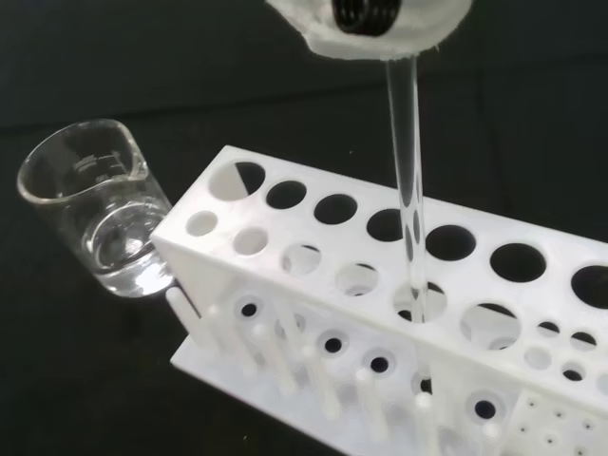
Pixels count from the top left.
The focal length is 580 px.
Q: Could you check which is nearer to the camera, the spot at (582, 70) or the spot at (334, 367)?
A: spot at (334, 367)
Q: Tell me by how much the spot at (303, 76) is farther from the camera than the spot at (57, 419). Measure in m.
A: 0.166
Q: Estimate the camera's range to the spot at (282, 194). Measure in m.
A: 0.321
